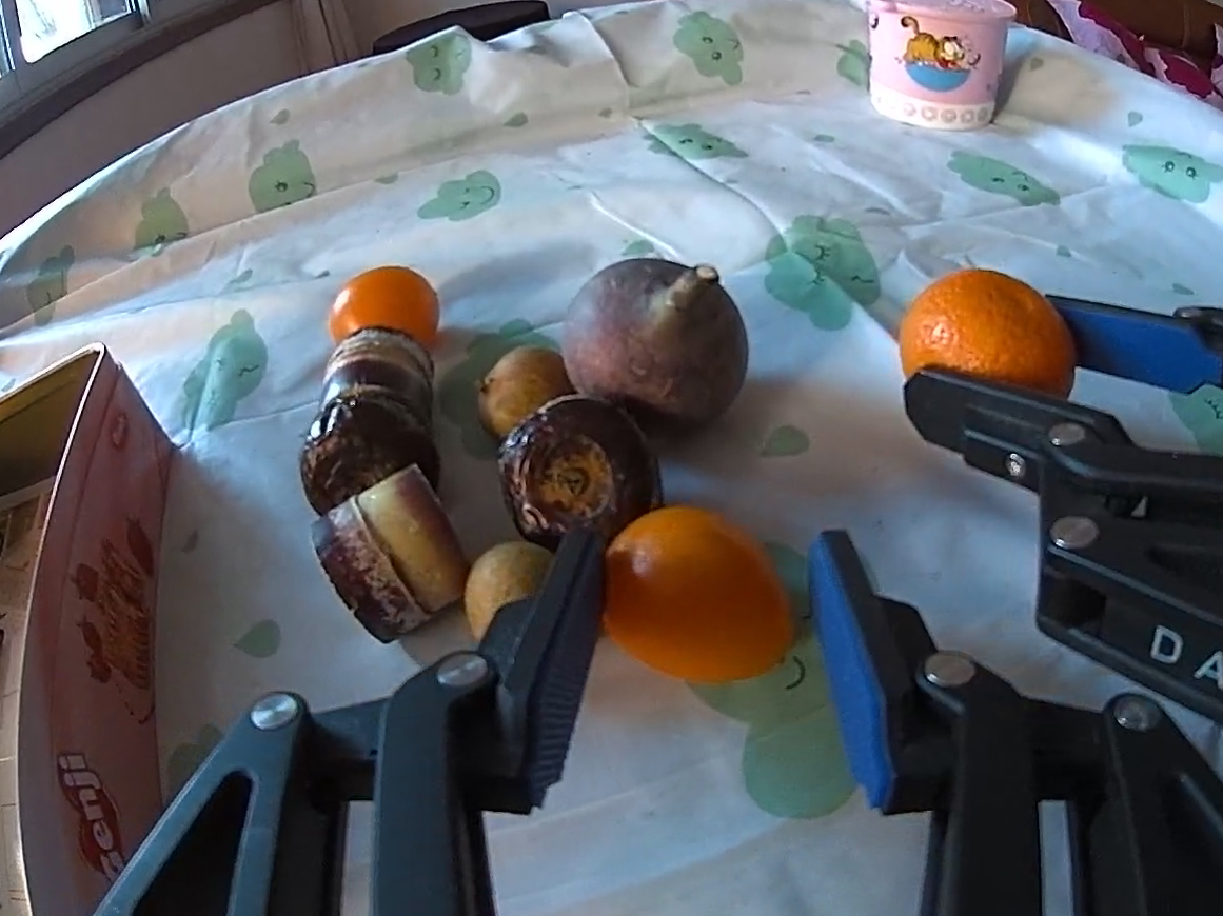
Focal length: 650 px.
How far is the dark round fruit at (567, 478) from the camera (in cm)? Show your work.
Physical size ≈ 3.5 cm
Endpoints: (512, 516), (639, 431)
Apparent size = √((639 − 512)² + (516 − 431)²) = 153 px
Depth = focal length × physical size / apparent size = 650 × 3.5 / 153 = 14.9 cm
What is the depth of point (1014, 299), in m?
0.140
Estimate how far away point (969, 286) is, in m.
0.144
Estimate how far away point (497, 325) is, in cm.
22.0
